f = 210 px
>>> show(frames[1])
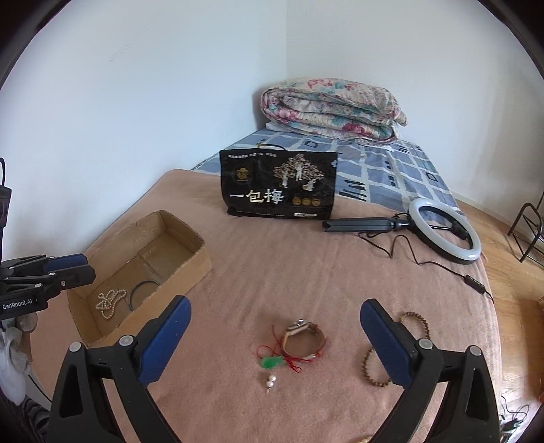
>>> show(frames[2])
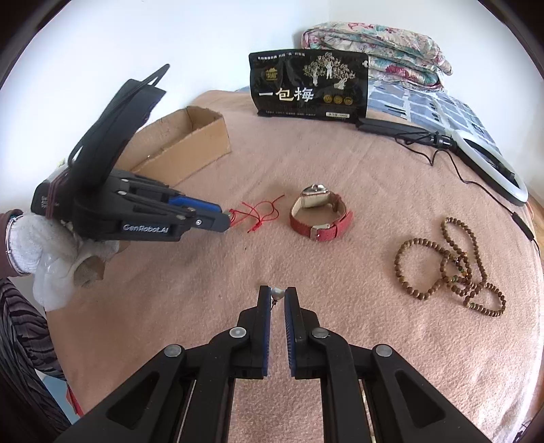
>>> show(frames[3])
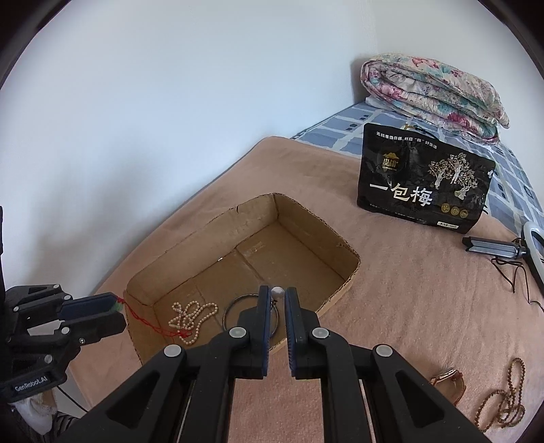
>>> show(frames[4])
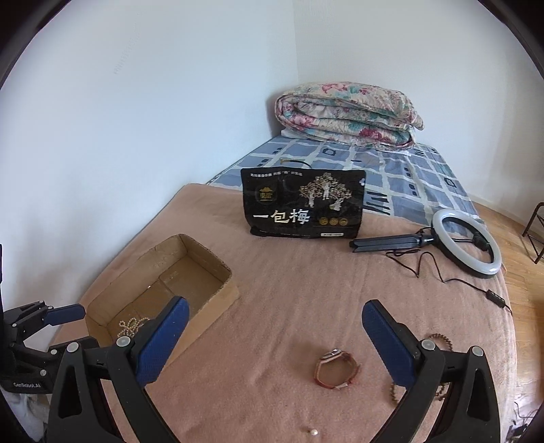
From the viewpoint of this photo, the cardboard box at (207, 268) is 37.4 centimetres away.
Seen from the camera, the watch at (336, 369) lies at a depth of 23.7 centimetres.
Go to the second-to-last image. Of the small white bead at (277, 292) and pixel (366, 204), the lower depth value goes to the small white bead at (277, 292).
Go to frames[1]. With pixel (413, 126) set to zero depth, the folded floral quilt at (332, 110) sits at -19.4 centimetres.
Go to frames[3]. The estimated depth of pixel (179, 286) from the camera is 27.9 centimetres.
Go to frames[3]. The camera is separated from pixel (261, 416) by 16.4 centimetres.
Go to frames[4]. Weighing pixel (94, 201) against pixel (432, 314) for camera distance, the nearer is pixel (432, 314).
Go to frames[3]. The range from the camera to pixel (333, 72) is 60.7 centimetres.
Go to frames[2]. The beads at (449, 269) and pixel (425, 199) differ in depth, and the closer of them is the beads at (449, 269).
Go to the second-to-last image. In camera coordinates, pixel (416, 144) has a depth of 22.8 centimetres.
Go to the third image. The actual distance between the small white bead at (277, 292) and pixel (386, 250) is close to 21.2 centimetres.
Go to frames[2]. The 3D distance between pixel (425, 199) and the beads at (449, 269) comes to 10.4 centimetres.
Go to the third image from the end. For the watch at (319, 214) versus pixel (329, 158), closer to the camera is the watch at (319, 214).
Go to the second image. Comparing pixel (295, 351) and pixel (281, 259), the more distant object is pixel (281, 259).
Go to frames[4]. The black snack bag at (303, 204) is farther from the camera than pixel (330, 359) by 15.8 centimetres.
